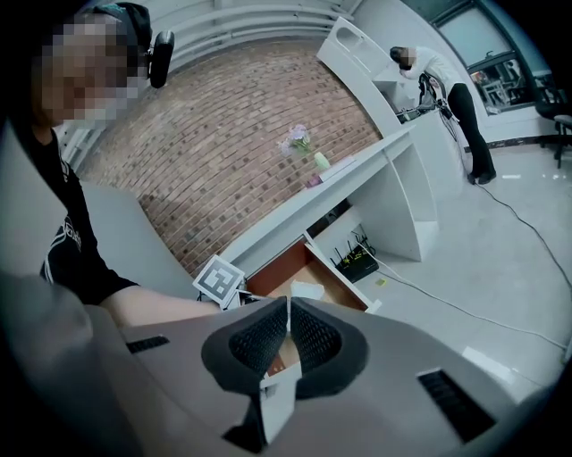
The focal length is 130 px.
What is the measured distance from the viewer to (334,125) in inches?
40.87

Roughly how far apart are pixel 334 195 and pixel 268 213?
61.0 cm

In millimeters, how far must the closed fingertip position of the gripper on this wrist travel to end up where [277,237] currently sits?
306

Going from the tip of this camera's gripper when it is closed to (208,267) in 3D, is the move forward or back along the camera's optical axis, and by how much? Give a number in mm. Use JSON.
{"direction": "forward", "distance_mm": 93}

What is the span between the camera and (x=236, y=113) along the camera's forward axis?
2.746 feet

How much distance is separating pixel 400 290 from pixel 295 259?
2.269ft

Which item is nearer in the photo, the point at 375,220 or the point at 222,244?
the point at 375,220

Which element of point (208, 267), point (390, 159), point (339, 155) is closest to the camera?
point (208, 267)

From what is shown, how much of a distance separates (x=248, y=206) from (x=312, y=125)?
2.916 ft

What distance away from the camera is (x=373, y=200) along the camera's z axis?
750mm

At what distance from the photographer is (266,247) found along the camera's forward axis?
40.4 cm

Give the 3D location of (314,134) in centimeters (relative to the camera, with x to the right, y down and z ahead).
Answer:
(22.3, -80.5, 100.2)

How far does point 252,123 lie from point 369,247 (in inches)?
55.24

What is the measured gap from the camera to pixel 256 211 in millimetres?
964

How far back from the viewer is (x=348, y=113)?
1.061 meters

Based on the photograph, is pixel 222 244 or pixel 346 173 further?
pixel 222 244

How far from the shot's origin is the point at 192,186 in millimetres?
832

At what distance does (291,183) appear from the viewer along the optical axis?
3.287 ft

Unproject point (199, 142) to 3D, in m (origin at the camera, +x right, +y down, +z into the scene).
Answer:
(-0.659, -0.648, 0.803)

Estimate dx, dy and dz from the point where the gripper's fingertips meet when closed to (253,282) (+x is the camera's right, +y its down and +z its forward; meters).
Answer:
(-0.111, 0.132, 0.331)

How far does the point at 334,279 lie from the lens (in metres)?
0.413

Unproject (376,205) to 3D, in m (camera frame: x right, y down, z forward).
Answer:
(0.554, -0.144, 0.749)

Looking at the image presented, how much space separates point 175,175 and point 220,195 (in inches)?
15.56

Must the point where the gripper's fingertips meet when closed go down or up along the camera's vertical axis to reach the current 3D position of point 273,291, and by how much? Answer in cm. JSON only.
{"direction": "down", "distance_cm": 19.6}

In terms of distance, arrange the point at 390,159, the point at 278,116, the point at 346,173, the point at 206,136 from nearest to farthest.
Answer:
1. the point at 346,173
2. the point at 390,159
3. the point at 206,136
4. the point at 278,116

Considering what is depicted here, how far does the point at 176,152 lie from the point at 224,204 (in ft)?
1.911
